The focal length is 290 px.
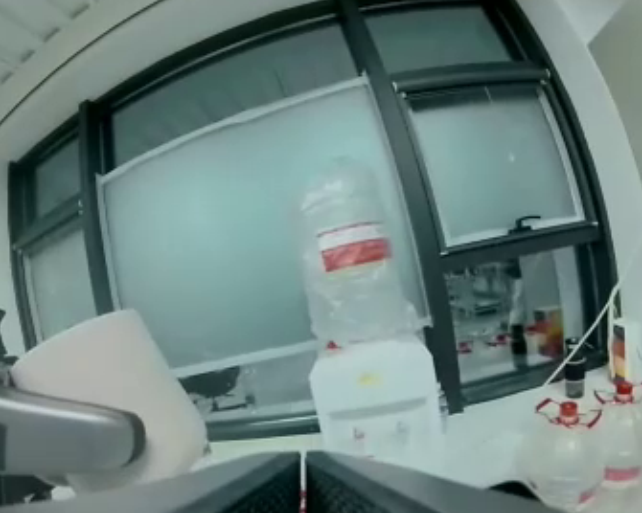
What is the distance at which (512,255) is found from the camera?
115.0 centimetres

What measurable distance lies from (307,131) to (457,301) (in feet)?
3.646

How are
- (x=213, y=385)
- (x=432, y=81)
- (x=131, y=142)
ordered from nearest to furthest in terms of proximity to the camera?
(x=432, y=81)
(x=213, y=385)
(x=131, y=142)

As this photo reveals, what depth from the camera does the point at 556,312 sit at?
1.378 m

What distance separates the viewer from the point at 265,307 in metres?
1.318

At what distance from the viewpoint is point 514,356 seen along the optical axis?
4.543 ft

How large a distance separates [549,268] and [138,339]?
1.862 m

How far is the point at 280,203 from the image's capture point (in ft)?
4.439

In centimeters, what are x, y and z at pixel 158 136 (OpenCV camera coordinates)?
(-94.9, -74.7, 156.6)

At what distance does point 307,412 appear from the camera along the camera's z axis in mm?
1309

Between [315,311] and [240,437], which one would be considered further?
[240,437]

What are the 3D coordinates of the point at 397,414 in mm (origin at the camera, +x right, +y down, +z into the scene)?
(194, 380, 631)

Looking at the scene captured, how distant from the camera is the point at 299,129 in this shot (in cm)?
137.6

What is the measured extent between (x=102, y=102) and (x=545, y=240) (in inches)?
102.21

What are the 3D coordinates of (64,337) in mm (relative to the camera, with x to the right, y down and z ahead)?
(-114, 32, 97)

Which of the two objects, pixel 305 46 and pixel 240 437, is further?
pixel 305 46

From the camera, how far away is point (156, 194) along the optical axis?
56.72 inches

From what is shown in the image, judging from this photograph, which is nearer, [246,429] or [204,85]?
[246,429]

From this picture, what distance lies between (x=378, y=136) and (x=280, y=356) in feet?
3.793

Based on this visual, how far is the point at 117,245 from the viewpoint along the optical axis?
57.01 inches

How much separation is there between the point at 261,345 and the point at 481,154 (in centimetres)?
136.6

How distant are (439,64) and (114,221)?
1.978 metres

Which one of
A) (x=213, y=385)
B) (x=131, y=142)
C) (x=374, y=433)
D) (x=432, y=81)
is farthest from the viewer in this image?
(x=131, y=142)
